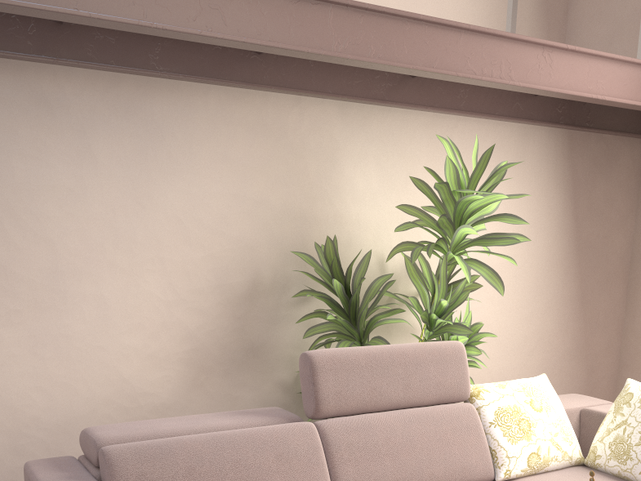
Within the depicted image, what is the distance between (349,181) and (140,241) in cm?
113

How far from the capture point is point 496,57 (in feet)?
11.3

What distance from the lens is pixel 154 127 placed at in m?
3.40

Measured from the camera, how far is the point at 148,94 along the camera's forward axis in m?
3.39

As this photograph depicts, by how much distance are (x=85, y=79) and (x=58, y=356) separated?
1149 mm

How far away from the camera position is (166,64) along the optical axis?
3416 millimetres

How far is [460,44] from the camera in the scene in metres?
3.34

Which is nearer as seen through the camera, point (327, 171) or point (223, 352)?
point (223, 352)

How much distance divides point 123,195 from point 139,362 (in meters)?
0.73

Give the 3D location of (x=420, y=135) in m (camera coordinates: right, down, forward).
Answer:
(0.53, -0.53, 4.14)

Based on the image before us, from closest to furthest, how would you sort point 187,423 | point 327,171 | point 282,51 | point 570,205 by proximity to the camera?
1. point 187,423
2. point 282,51
3. point 327,171
4. point 570,205

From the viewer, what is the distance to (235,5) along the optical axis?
2.82 meters

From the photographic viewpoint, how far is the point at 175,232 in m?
3.44

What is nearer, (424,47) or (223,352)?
(424,47)

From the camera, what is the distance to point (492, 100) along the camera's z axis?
4365 millimetres

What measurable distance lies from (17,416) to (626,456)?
2587mm

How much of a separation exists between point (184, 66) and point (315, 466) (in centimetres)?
186

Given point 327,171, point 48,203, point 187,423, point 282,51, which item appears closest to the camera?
point 187,423

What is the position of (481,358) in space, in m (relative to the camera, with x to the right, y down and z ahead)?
(0.96, 0.69, 4.40)

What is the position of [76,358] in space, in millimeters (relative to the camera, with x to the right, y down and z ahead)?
(-1071, 510, 3201)

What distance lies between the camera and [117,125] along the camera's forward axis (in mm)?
3317

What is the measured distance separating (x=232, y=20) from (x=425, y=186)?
1208mm

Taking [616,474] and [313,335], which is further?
[313,335]
